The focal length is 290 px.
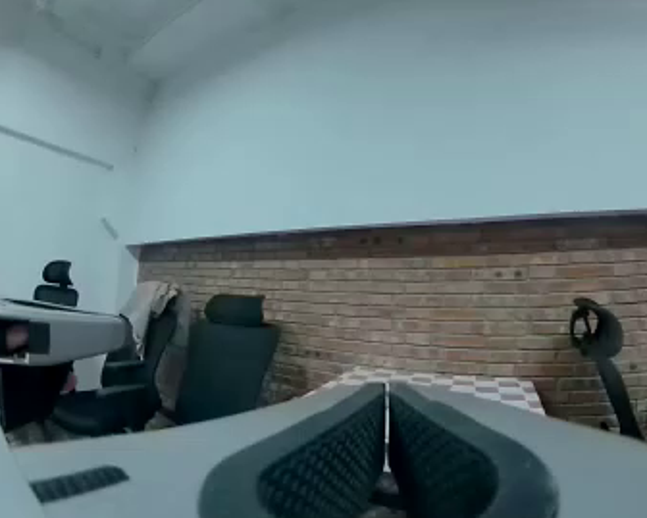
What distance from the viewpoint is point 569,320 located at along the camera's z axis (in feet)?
2.966

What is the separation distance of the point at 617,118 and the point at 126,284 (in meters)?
3.632

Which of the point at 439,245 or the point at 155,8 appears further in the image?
the point at 155,8

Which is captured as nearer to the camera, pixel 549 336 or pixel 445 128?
pixel 549 336

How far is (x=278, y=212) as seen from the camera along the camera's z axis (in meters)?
1.565

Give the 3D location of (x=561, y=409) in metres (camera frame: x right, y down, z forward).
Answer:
(0.936, 0.649, 0.878)

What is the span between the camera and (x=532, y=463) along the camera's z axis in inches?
1.95

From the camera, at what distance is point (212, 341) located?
1474mm

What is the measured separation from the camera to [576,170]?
822 mm

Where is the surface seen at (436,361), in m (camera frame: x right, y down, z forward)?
(0.481, 0.460, 1.187)

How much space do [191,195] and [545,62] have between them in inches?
88.99

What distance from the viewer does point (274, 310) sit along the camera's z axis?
1.689 metres

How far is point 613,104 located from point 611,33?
435 mm

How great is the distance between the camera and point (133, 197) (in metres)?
2.574

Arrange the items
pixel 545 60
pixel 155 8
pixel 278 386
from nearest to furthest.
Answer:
pixel 545 60
pixel 278 386
pixel 155 8

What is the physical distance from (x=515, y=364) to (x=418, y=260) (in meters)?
0.621

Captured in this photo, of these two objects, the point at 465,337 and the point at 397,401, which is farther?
the point at 465,337

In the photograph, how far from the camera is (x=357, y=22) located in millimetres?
1447

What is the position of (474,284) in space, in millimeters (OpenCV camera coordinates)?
(639, 115, 1130)

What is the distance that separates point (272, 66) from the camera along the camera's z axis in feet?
5.808

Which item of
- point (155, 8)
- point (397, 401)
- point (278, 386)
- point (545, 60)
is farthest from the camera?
point (155, 8)

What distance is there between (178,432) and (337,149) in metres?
1.464

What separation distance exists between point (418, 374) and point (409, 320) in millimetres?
244
